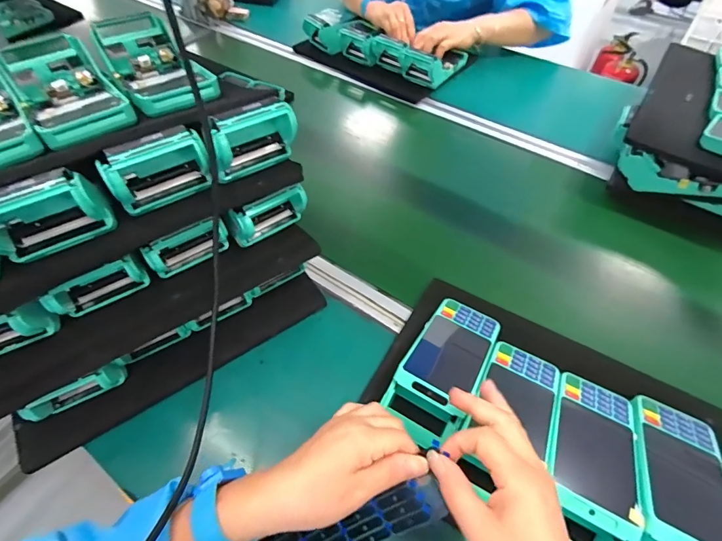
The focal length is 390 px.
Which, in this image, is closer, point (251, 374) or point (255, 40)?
point (251, 374)

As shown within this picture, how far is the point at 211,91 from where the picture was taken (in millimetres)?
368

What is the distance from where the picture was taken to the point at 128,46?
0.411 meters

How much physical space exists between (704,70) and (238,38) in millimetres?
977

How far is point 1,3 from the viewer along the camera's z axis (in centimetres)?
100.4

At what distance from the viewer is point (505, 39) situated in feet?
2.739

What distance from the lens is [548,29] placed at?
33.01 inches

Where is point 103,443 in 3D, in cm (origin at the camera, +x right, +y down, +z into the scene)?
(-26.7, 17.9, 40.7)

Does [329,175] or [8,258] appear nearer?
[8,258]

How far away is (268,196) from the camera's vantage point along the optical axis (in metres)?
0.386

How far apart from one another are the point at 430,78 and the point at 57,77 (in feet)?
1.964

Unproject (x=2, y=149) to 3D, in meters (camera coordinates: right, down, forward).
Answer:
(-0.273, -0.092, 0.299)

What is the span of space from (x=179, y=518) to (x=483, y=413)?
22.6cm

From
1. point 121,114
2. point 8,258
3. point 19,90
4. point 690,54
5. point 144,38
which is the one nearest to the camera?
point 8,258

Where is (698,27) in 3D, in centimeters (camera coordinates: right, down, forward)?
(91.1, -65.8, 106.1)

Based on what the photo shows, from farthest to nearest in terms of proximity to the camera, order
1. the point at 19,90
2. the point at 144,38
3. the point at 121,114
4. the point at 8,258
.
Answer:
the point at 144,38, the point at 19,90, the point at 121,114, the point at 8,258

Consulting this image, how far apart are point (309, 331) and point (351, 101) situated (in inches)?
22.32

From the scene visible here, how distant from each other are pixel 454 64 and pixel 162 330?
2.490 ft

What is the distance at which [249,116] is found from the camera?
0.324 m

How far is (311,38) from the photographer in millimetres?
867

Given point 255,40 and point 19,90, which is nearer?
point 19,90

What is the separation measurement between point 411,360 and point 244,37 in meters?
0.957

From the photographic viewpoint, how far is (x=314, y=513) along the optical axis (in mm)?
258
